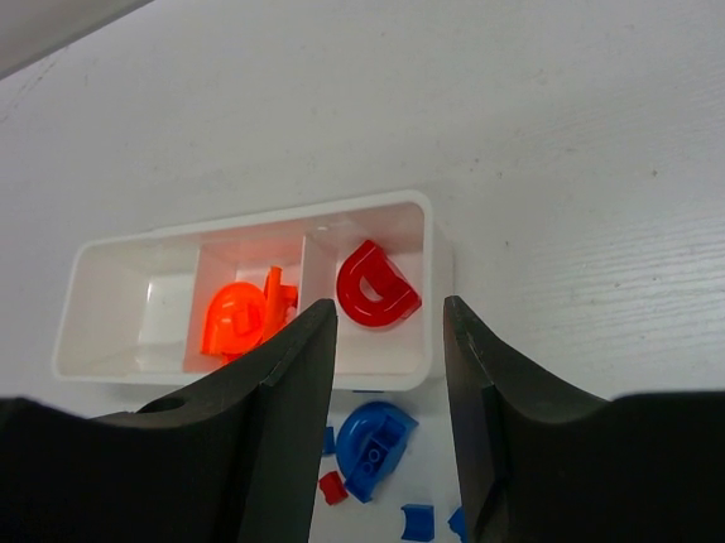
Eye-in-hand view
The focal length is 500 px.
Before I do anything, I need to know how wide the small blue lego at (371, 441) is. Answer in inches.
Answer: 1.5in
